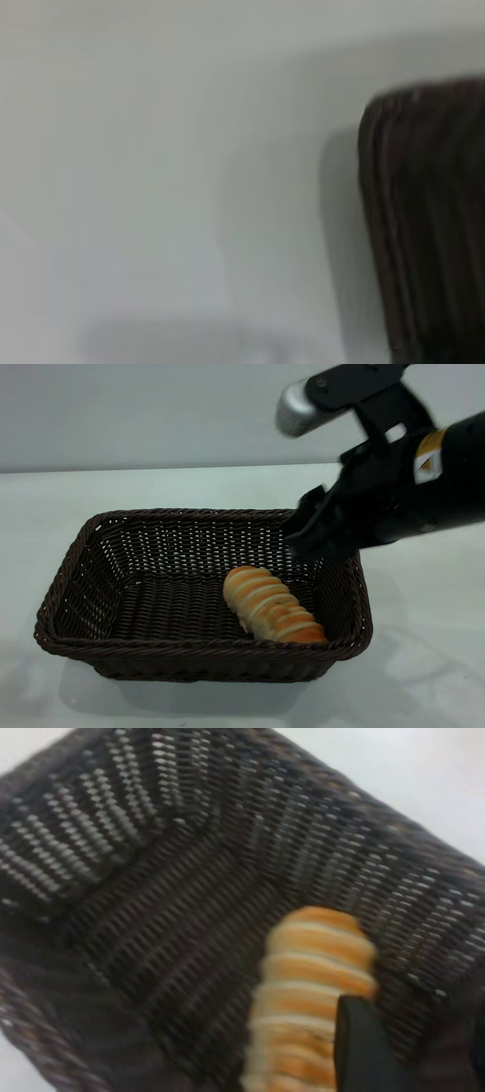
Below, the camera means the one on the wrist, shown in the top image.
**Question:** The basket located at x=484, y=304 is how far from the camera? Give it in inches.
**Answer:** 19.2 inches.

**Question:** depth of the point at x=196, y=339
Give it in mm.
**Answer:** 488 millimeters.

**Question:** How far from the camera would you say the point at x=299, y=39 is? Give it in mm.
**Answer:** 541 millimeters.

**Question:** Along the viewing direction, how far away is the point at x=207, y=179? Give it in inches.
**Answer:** 20.2 inches.

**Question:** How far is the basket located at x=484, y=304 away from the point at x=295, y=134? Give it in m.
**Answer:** 0.168 meters.

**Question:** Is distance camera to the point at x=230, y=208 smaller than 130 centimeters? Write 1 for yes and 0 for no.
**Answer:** 1

